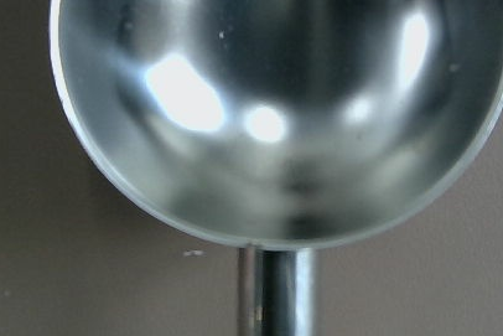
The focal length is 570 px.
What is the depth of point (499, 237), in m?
0.167
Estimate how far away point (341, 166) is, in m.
0.139
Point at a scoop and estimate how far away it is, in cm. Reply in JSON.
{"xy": [284, 5], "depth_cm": 14.7}
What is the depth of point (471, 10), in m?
0.139
